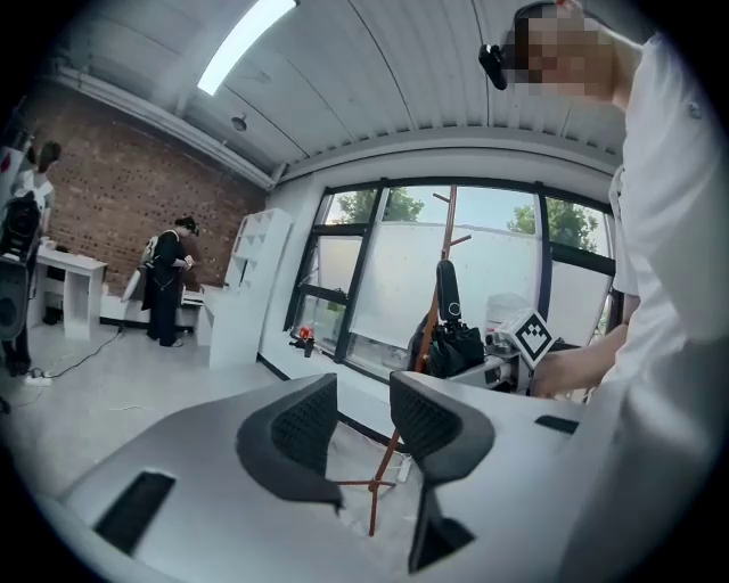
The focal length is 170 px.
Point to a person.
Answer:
(169,279)

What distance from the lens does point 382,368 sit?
165.5 cm

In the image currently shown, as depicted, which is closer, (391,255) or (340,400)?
(340,400)

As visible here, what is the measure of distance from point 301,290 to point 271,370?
1.060m

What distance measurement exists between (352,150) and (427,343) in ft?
6.953

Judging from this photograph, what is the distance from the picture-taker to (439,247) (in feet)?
5.031

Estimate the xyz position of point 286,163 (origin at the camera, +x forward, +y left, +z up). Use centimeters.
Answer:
(220.8, 123.3, 199.5)

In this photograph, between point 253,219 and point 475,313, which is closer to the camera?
point 475,313

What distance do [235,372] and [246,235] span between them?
1.721 meters

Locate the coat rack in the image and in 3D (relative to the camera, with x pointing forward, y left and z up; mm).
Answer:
[445, 244], at (657, -331, 189)

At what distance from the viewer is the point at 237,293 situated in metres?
1.924

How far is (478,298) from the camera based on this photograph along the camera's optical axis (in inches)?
51.34

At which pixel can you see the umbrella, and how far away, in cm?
[450,333], 23.6 cm

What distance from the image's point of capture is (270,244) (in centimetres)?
177.8

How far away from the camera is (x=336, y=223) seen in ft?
7.198

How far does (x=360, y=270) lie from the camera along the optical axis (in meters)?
1.779

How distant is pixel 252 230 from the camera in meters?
1.935

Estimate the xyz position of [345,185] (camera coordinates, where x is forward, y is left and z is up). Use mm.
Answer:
(2156, 268, 1455)

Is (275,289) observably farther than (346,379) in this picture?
Yes

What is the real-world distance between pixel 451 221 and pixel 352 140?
1.855 metres
